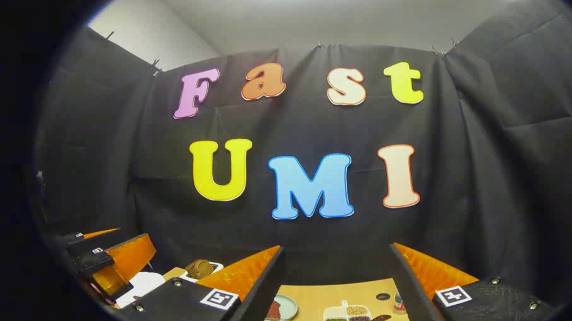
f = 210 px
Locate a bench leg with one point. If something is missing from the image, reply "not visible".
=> not visible
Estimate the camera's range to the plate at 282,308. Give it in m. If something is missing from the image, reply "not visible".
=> Roughly 0.543 metres.
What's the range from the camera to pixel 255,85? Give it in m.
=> Roughly 0.937 metres.
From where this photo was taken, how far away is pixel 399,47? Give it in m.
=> Roughly 0.923 metres.
